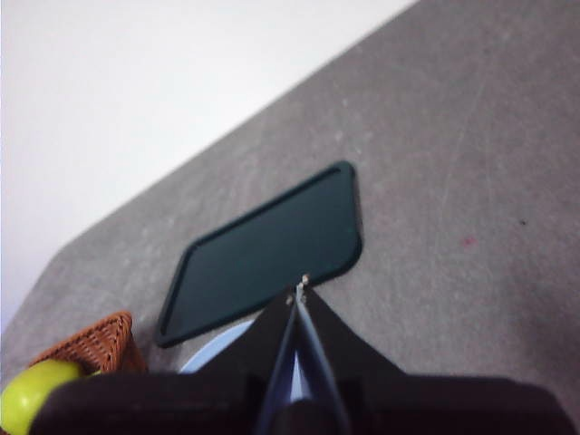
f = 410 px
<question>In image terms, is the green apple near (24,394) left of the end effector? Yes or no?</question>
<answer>Yes</answer>
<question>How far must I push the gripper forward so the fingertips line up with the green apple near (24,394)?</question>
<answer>Roughly 20.8cm</answer>
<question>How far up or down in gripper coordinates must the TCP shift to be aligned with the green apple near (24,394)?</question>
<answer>Down 23.8cm</answer>
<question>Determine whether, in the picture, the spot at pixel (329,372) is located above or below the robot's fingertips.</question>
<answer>Below</answer>
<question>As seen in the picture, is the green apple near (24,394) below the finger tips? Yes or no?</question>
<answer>Yes</answer>
